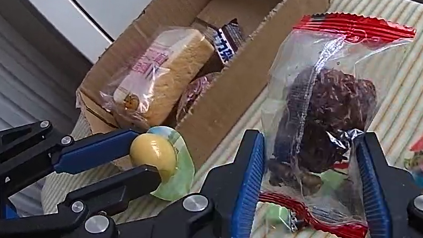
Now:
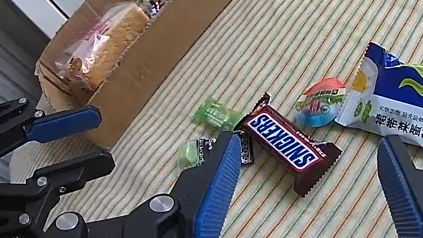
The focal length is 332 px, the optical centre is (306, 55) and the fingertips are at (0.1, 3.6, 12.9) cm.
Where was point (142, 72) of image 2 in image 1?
[217, 117]
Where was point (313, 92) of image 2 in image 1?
out of view
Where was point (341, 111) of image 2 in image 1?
out of view
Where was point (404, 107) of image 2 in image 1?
out of view
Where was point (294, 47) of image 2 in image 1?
[392, 94]
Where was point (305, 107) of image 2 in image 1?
[416, 167]
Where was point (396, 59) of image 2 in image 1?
out of view
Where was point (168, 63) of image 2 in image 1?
[243, 104]
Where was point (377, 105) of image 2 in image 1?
out of view
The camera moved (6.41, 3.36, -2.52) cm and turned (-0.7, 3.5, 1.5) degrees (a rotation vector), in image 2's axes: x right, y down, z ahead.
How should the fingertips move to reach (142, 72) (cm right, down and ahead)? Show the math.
Same point in image 1: (217, 117)
Lens distortion: too large to triangulate
Estimated depth ≈ 28.1 cm
Right of the camera ≈ -15.2 cm
Down from the camera ≈ 1.5 cm
From the fingertips = (right, down, depth) - fingertips = (-15.2, 1.5, 28.1) - (0.1, 3.6, 12.9) = (-15.3, -2.1, 15.2) cm
Is that point where the fingertips would close? no
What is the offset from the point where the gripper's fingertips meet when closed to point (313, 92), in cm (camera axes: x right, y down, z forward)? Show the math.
Same point in image 1: out of view, so can't triangulate
Estimated depth ≈ 24.3 cm
Right of the camera = (x - centre x) × depth / focal length = (313 - 306) × 24.3 / 332 = 0.5 cm
Down from the camera = (y - centre y) × depth / focal length = (92 - 55) × 24.3 / 332 = 2.7 cm
From the fingertips = (right, down, depth) - fingertips = (0.5, 2.7, 24.3) - (0.1, 3.6, 12.9) = (0.4, -0.9, 11.4) cm
Is that point where the fingertips would close? no
